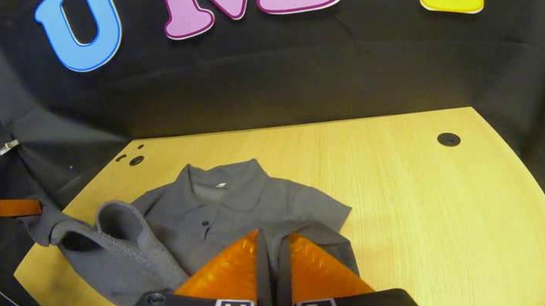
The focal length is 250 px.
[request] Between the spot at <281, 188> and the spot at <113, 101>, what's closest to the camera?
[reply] The spot at <281, 188>
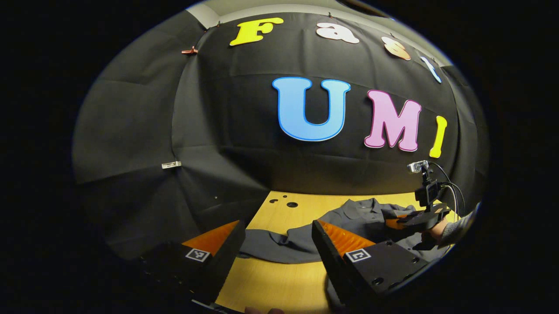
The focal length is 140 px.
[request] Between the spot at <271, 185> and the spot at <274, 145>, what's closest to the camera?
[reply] The spot at <274, 145>
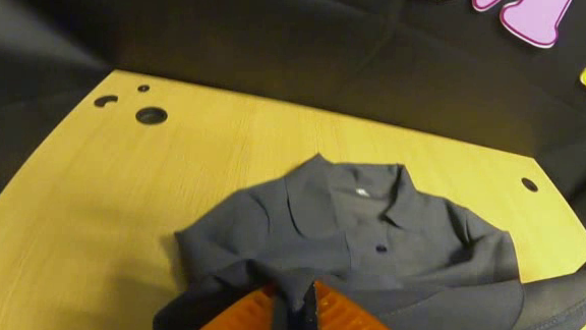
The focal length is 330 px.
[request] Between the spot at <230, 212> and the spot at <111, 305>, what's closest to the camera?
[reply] The spot at <111, 305>
